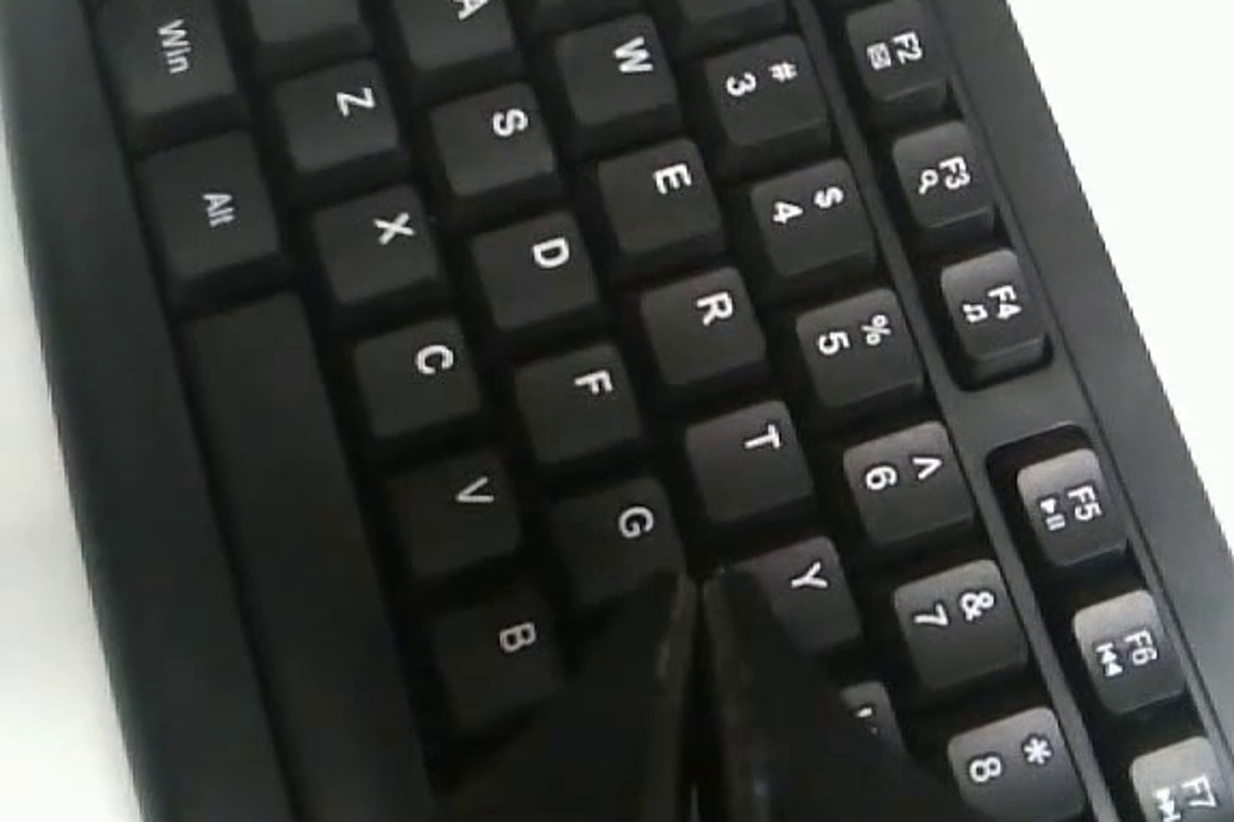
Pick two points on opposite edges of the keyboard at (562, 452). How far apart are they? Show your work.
Actual size ≈ 14.9 cm
Endpoints: (67, 452), (1185, 452)
Size in pixels = 1185 − 67 = 1118 px
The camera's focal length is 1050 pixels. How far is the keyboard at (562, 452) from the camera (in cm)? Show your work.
Depth = focal length × actual size ÷ size in pixels = 1050 × 14.9 ÷ 1118 = 14.0 cm
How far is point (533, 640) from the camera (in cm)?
13.4
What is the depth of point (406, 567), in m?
0.136
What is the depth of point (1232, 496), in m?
0.161
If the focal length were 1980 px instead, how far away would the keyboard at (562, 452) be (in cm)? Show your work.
Depth = focal length × actual size ÷ size in pixels = 1980 × 14.9 ÷ 1118 = 26.4 cm
